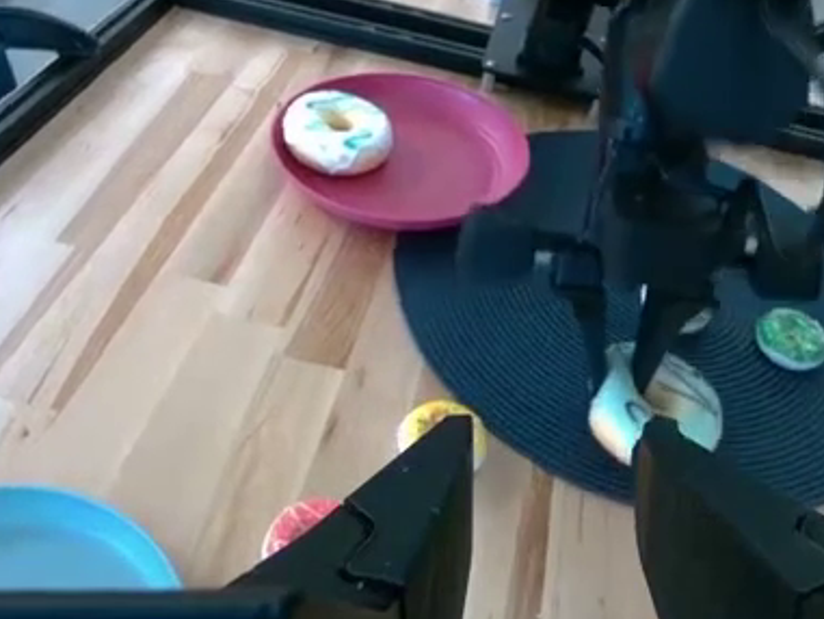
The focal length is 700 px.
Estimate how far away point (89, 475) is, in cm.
34.9
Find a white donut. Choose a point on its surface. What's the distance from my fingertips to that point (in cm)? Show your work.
Where the fingertips would meet: at (565, 456), depth: about 11.0 cm
White donut: at (338, 135), depth: about 51.7 cm
Ahead = object depth - fingertip depth = 51.7 - 11.0 = 40.7 cm
Right of the fingertips: about -13.0 cm
Down from the fingertips: about -16.6 cm
Total distance = sqrt(ahead^2 + right^2 + down^2) = sqrt(40.7^2 + (-13.0)^2 + (-16.6)^2) = 45.8 cm
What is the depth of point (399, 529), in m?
0.07
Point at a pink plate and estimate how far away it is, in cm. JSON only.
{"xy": [455, 167], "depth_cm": 56.9}
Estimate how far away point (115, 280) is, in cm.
43.4
